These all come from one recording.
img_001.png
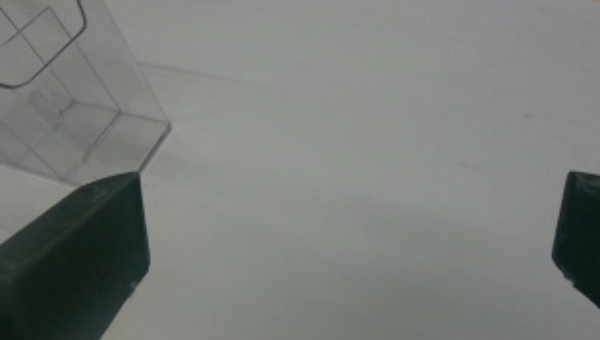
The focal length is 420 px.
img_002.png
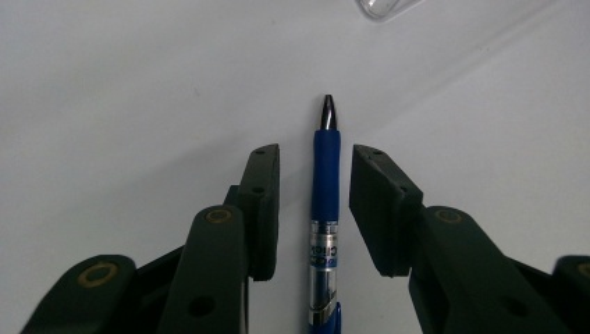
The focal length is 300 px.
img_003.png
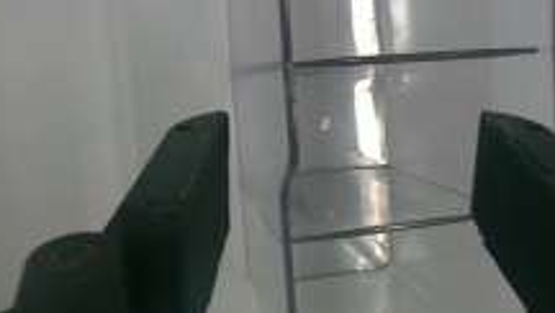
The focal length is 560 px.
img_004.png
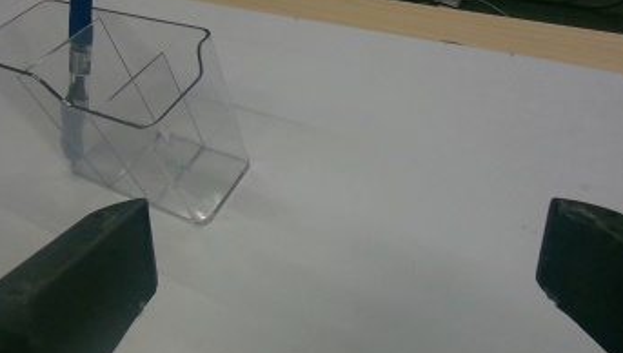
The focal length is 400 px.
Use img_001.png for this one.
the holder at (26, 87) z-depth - 171 millimetres
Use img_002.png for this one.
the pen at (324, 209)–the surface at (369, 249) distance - 35 millimetres
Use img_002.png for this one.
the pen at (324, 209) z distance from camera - 126 millimetres
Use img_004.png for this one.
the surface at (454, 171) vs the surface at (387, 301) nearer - the surface at (387, 301)
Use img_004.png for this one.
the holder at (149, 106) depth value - 231 millimetres
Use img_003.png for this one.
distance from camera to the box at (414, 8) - 214 millimetres
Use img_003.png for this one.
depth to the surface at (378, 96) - 216 millimetres
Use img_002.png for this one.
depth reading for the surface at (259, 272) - 74 millimetres
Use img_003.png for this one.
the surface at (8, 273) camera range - 199 millimetres
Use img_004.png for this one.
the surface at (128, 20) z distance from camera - 222 millimetres
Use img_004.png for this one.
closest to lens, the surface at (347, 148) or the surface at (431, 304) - the surface at (431, 304)
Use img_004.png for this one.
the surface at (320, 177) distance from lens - 263 millimetres
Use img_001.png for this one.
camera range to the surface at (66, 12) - 214 millimetres
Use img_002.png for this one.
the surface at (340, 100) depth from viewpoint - 139 millimetres
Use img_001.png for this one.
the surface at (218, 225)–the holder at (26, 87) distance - 105 millimetres
